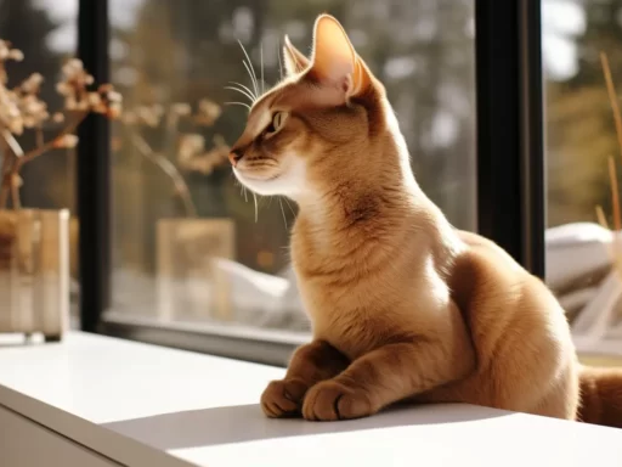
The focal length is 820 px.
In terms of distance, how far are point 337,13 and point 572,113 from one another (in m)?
0.47

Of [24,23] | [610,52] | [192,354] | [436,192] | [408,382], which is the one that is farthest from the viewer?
[24,23]

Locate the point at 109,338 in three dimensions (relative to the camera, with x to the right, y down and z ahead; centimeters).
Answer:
(-41, 21, 164)

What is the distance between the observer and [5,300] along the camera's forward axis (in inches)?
56.9

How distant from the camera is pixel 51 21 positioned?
7.00ft

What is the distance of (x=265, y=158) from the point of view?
32.1 inches

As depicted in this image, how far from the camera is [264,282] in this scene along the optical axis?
1.47 meters

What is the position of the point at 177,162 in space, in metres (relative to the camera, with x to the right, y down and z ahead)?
(-0.29, -0.15, 1.75)

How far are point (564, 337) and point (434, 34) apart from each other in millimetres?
529

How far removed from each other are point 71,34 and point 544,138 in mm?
1392

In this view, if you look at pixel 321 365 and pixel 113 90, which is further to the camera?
pixel 113 90

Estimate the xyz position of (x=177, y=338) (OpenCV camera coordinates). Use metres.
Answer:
(-0.26, 0.20, 1.57)

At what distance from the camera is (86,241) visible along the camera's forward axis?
1863 mm

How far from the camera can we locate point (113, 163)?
188 cm

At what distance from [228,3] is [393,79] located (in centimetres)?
52

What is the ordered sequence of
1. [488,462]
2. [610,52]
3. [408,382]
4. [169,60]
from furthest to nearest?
[169,60], [610,52], [408,382], [488,462]

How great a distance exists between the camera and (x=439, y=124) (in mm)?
1137

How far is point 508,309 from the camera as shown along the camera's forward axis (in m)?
0.78

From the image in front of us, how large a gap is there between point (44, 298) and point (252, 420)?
83 cm

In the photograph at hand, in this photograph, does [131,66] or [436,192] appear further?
[131,66]

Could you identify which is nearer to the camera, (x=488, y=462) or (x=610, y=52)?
(x=488, y=462)

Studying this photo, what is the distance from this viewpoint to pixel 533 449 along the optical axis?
64cm

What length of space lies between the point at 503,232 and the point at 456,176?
0.14 m
